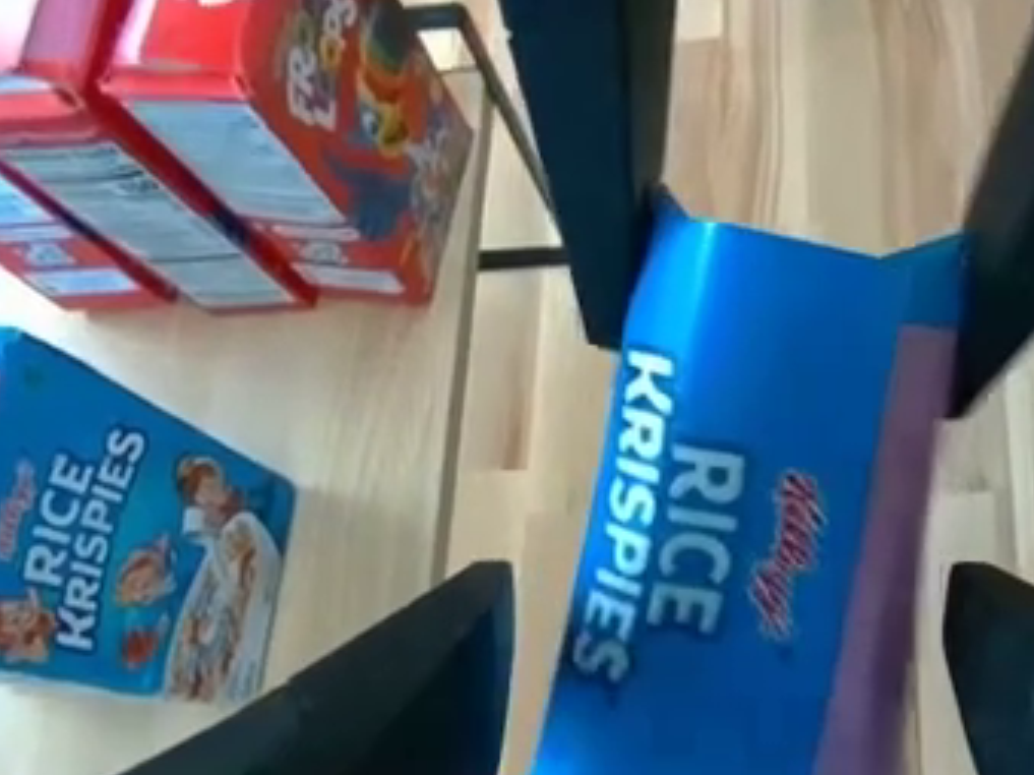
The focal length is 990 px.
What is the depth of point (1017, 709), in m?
0.089
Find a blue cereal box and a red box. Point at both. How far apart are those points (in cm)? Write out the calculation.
Blue cereal box: at (47, 538), depth ≈ 22.9 cm
Red box: at (32, 111), depth ≈ 24.3 cm
Difference across the image ≈ 10.5 cm
Depth difference = 24.3 − 22.9 = 1.4 cm
Distance = √(difference across the image² + depth difference²) = √(10.5² + 1.4²) = 10.6 cm
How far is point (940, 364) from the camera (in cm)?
9.6
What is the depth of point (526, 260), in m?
0.516
